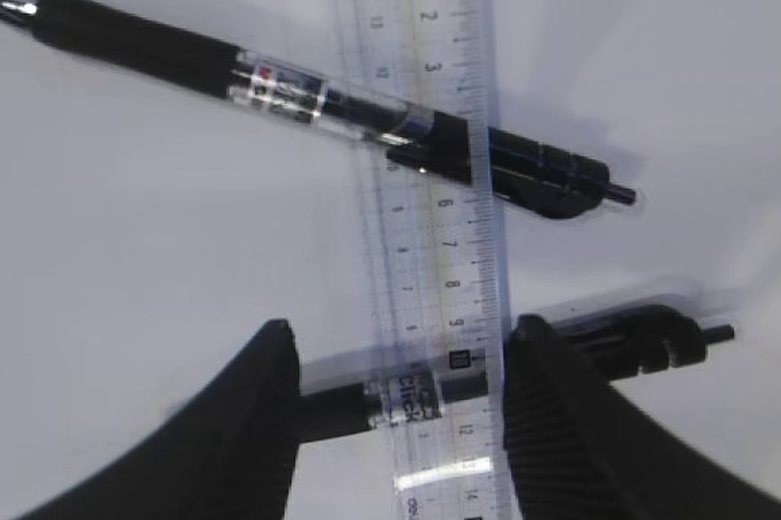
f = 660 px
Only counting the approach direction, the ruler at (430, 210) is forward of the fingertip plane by 3.9 centimetres.
